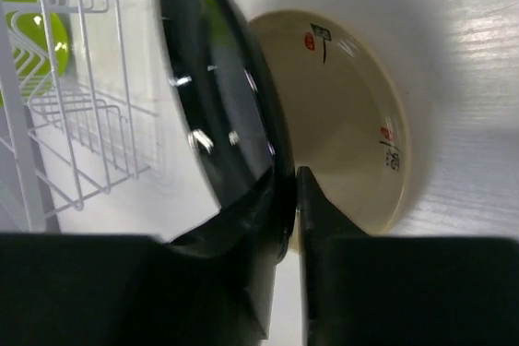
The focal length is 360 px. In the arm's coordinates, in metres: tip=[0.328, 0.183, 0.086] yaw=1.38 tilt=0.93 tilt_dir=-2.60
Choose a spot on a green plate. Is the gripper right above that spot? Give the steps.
Green plate: at (31, 20)
Where the gripper would land: (371, 143)
Offset right in the image ≈ -0.407 m
Offset up in the image ≈ 0.078 m
Image right, in the arm's axes = (cos(yaw), sin(yaw)) = (cos(1.38), sin(1.38)) = (0.190, 0.982)
Image up, in the arm's axes = (-sin(yaw), cos(yaw)) = (-0.982, 0.190)
Move = offset right * image right + offset up * image up = -0.407 * (0.190, 0.982) + 0.078 * (-0.982, 0.190) = (-0.154, -0.385) m
Goal = tip + move = (0.328, 0.183) + (-0.154, -0.385) = (0.174, -0.202) m
Distance to move = sqrt((-0.154)^2 + (-0.385)^2) = 0.415 m
Lined up (within 0.02 m)? 0.415 >= 0.02, so no
